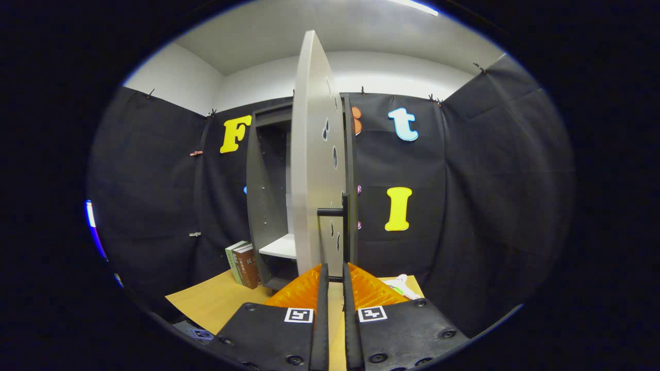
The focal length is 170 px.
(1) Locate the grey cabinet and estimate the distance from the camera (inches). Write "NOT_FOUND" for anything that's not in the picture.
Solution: (265, 196), 26 in
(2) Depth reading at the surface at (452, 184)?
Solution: 35 in
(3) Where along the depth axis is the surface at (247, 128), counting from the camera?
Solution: 38 in
